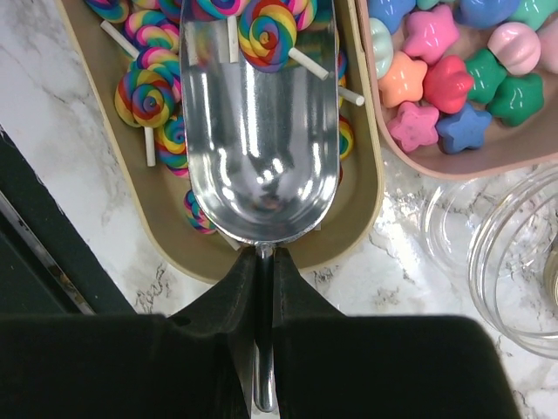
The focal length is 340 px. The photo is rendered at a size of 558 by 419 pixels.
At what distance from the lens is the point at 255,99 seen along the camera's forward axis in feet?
0.40

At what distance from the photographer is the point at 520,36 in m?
0.14

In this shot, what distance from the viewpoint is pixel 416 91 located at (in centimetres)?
15.3

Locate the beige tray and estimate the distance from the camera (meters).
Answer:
(366,210), 0.146 meters

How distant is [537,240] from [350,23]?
0.17 metres

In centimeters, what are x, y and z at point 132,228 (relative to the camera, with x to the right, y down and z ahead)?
(-8.3, 0.9, 19.0)

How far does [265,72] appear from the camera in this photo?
0.395 feet

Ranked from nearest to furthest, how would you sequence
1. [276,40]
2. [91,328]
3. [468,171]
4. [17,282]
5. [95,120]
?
[91,328]
[276,40]
[468,171]
[95,120]
[17,282]

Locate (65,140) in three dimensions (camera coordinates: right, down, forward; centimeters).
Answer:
(-11.1, -3.6, 17.5)

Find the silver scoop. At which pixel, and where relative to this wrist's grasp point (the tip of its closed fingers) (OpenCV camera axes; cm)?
(257,131), offset (-0.2, -4.8, -2.6)

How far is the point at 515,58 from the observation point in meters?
0.14

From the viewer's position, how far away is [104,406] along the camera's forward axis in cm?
2.9

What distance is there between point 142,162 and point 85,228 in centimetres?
6.9

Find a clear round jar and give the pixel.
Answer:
(514, 271)

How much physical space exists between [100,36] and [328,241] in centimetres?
13.0

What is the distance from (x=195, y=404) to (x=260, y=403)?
0.07 metres

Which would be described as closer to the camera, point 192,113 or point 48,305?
point 192,113

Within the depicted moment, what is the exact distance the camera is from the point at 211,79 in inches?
4.82

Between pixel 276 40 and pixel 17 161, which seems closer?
pixel 276 40

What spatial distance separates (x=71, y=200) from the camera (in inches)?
7.29
